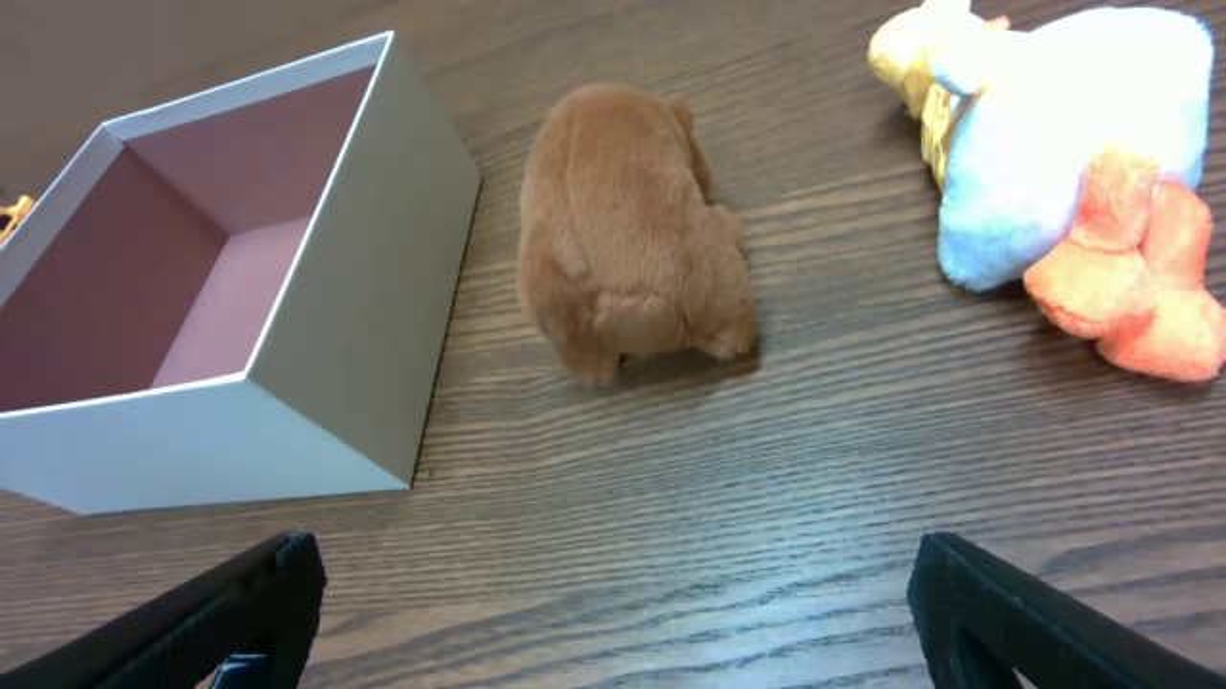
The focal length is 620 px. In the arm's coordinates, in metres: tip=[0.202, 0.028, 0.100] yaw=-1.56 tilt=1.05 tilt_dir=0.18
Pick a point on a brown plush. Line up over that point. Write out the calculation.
Brown plush: at (633, 265)
Spot straight below the gripper: (716, 665)
Error right in the image: about -0.009 m
Error up in the image: about 0.112 m
Image right, in the arm's axes = (cos(yaw), sin(yaw)) = (cos(-1.56), sin(-1.56)) = (0.011, -1.000)
Image up, in the arm's axes = (-sin(yaw), cos(yaw)) = (1.000, 0.011)
Move = error right * image right + error up * image up = -0.009 * (0.011, -1.000) + 0.112 * (1.000, 0.011) = (0.112, 0.010) m
New position = tip + move = (0.202, 0.028) + (0.112, 0.010) = (0.314, 0.038) m
Distance to move = sqrt(0.112^2 + 0.010^2) = 0.112 m
Lined up before moving (within 0.02 m)? 0.112 >= 0.02, so no
